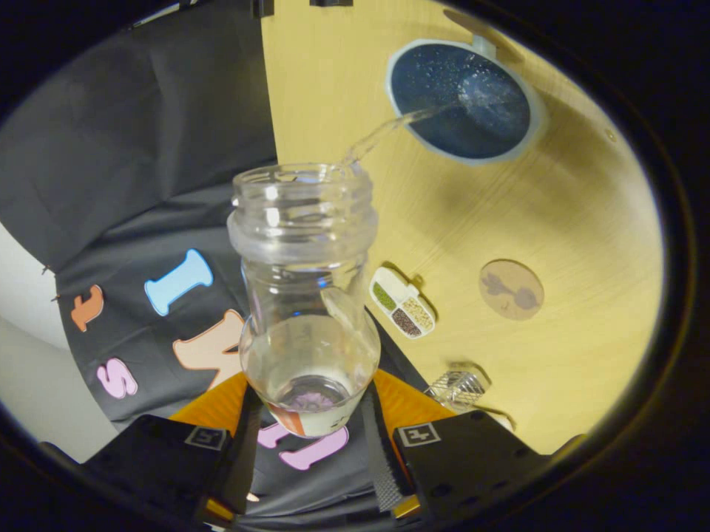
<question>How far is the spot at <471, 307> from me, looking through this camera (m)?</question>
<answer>Depth: 0.297 m.</answer>
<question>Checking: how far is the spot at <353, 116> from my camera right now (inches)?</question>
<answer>10.2 in, roughly.</answer>
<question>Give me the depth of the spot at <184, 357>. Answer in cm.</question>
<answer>I'd say 61.9 cm.</answer>
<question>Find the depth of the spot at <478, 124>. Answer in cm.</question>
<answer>I'd say 14.7 cm.</answer>
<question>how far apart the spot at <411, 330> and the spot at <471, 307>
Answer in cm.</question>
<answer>Around 17.3 cm, point to point.</answer>
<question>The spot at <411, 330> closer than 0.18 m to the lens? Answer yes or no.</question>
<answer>No.</answer>
